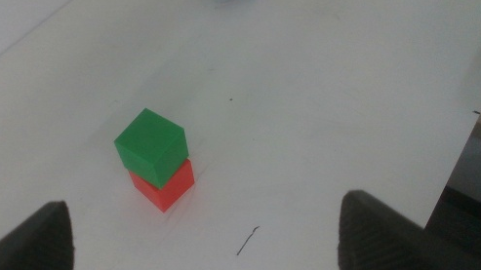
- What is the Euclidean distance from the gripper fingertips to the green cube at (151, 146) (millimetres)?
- 304 millimetres
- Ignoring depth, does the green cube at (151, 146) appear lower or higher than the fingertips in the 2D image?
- higher
